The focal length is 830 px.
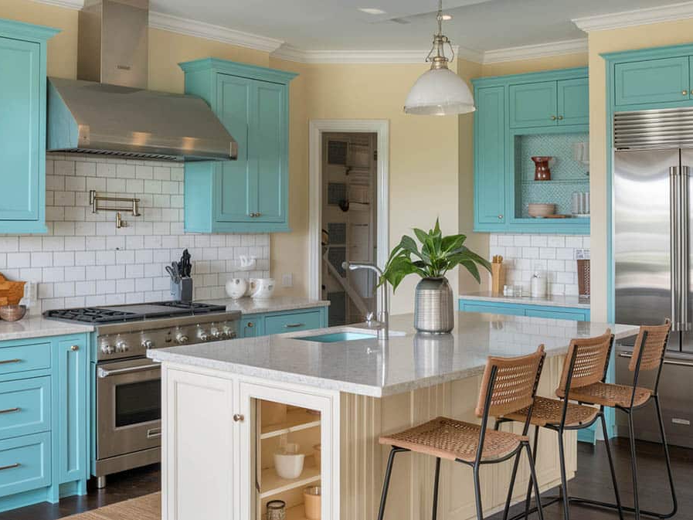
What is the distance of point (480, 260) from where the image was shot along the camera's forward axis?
4.04 metres

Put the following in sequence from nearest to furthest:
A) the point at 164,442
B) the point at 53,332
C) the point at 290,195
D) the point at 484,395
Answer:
the point at 484,395
the point at 164,442
the point at 53,332
the point at 290,195

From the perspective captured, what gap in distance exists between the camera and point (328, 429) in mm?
2925

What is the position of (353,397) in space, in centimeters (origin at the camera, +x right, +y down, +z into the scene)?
(2, 49, 297)

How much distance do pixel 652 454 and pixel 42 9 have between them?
4648 millimetres

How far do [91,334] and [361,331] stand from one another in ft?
4.96

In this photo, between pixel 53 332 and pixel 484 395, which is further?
pixel 53 332

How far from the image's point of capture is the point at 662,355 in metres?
4.10

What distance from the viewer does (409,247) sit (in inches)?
155

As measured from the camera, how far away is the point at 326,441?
2939 millimetres

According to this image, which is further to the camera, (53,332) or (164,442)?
(53,332)

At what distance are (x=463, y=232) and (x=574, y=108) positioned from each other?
1.26m

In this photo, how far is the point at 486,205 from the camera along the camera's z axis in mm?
6764

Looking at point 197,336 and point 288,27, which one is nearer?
point 197,336

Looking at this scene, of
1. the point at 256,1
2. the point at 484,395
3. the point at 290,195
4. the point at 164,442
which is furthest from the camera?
the point at 290,195

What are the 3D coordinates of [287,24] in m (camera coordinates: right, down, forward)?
(-0.41, -1.66, 5.88)

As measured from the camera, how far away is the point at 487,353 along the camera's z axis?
11.3ft

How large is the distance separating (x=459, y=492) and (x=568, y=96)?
3.60m

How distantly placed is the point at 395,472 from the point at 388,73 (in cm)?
424

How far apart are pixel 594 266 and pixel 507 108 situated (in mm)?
1511

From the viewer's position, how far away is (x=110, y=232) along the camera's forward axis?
534cm

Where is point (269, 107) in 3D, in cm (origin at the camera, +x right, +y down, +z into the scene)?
(-56, -109, 598)

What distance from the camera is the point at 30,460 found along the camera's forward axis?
170 inches
